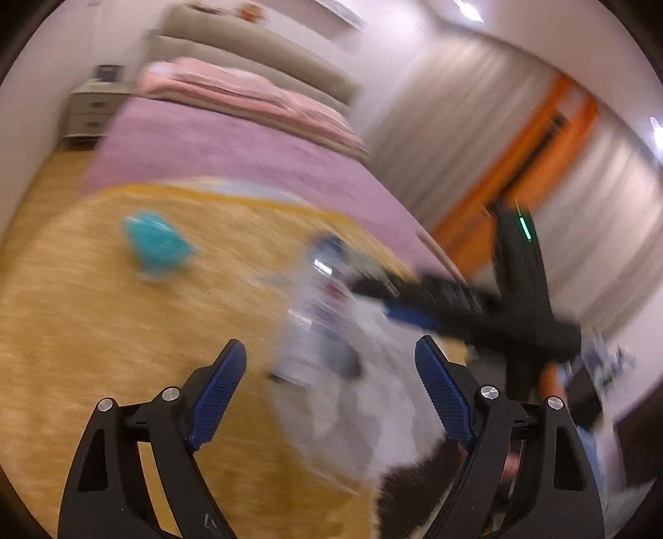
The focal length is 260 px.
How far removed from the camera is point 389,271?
1.220 feet

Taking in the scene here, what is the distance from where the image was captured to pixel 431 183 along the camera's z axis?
2017 mm

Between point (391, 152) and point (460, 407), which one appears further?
point (391, 152)

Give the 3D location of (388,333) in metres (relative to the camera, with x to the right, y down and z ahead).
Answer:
(0.064, 0.065, 0.280)

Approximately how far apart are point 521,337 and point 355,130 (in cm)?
287.5

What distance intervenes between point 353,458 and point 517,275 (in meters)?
0.172

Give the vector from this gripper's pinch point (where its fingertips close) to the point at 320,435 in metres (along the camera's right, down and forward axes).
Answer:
(-0.008, 0.082, 0.030)

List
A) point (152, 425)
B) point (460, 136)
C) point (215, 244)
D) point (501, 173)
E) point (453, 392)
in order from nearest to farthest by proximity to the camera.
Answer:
point (152, 425) → point (453, 392) → point (215, 244) → point (501, 173) → point (460, 136)

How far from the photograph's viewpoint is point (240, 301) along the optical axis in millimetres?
198

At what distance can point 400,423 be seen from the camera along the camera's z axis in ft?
0.665

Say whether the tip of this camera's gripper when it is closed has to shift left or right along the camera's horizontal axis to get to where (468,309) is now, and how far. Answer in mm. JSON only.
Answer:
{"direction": "right", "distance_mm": 75}

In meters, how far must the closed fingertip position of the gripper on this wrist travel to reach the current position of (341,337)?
0.110

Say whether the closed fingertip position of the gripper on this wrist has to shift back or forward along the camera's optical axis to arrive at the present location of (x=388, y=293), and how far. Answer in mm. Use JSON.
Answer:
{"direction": "forward", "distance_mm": 31}

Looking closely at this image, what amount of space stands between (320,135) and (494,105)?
61.64 inches

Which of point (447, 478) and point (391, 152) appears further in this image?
point (391, 152)

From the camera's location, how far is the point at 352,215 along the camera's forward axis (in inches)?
39.12

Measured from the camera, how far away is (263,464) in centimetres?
12.4

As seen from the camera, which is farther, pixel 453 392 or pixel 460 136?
pixel 460 136

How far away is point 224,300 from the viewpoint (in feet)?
0.619

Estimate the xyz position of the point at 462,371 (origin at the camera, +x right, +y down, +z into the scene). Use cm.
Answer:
(5.1, 3.8, 8.5)

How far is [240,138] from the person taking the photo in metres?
0.945

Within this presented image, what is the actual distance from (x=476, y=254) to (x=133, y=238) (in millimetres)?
2106

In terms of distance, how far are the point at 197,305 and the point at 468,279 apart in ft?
6.817

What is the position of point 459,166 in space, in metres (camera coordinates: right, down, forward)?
(1.076, -0.918, 1.822)

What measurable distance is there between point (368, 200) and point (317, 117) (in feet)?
2.559

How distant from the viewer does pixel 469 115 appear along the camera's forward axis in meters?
1.677

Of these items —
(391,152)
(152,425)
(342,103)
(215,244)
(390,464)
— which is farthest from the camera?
(391,152)
